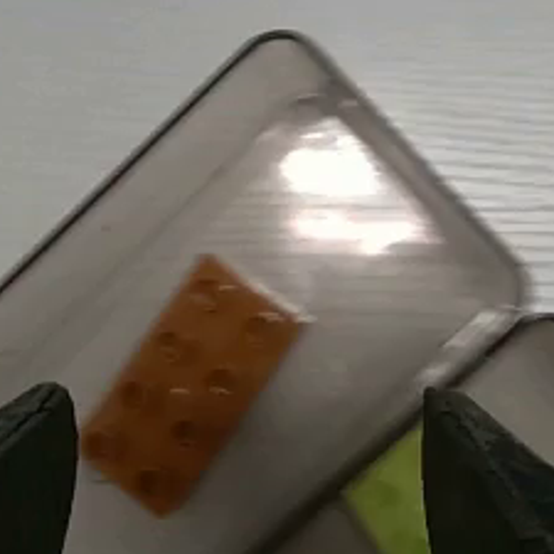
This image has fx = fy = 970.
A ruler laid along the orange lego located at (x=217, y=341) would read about 6 cm.
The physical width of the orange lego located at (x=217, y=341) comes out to 3 cm.
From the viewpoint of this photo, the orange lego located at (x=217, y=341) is 24 cm away.
